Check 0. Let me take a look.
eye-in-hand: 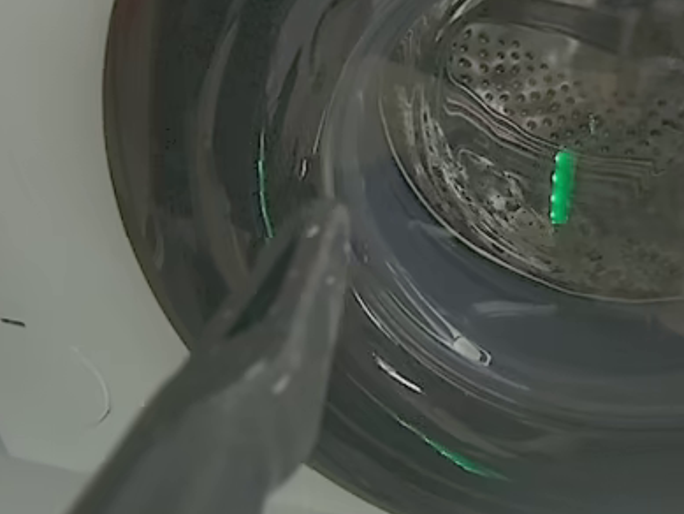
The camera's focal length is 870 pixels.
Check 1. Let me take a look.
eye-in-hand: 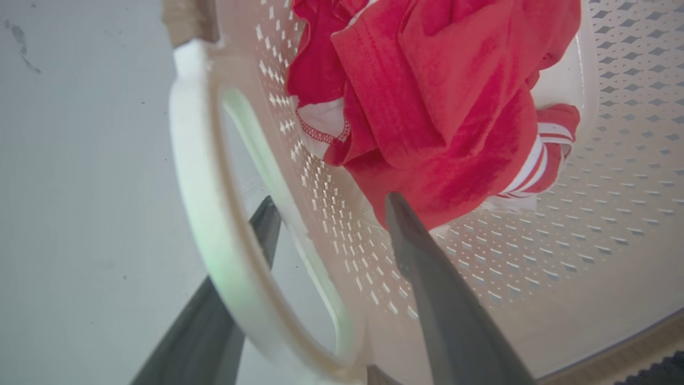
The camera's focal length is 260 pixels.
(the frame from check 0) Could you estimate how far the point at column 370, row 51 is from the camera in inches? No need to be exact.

17 inches

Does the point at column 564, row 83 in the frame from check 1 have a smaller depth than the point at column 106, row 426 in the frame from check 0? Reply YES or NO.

YES

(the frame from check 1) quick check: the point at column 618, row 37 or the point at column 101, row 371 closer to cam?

The point at column 618, row 37

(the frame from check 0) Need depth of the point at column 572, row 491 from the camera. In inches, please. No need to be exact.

20 inches

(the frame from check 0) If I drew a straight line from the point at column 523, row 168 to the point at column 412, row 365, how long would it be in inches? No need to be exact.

5 inches

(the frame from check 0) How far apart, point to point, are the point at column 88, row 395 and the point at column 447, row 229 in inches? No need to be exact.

11 inches

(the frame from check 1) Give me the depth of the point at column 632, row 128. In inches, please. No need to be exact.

8 inches

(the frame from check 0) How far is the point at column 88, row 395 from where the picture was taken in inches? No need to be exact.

26 inches

